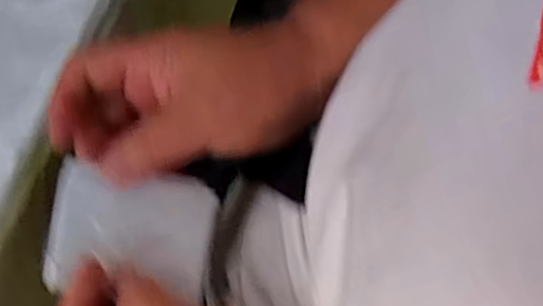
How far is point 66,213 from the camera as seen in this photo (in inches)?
11.73

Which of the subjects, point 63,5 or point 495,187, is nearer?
point 495,187

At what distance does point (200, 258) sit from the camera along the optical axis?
324mm

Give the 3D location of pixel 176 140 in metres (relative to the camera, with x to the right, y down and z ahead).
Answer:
(-0.046, -0.006, 0.303)

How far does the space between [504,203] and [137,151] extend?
0.178m

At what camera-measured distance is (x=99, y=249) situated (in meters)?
0.305

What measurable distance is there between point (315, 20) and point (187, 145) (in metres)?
0.089

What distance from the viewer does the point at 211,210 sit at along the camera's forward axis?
1.082 feet

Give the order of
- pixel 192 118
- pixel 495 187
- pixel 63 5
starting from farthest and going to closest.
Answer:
pixel 63 5 → pixel 192 118 → pixel 495 187

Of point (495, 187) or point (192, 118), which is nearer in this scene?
point (495, 187)

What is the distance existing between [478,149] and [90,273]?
0.185m

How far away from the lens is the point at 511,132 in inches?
7.70

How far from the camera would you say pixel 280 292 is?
0.313m

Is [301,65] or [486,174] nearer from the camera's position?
[486,174]

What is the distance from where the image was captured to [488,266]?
6.85 inches

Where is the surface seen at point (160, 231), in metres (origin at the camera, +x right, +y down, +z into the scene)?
(-0.057, 0.040, 0.318)

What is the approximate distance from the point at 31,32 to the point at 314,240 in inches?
8.71

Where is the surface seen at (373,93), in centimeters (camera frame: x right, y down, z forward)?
(4.3, -2.5, 27.3)

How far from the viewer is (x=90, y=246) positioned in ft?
0.993

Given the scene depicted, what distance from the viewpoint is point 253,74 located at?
30.3 cm

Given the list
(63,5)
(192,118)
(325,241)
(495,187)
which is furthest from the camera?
(63,5)

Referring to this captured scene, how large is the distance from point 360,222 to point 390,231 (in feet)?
0.068

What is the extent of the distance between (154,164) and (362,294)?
0.131 metres
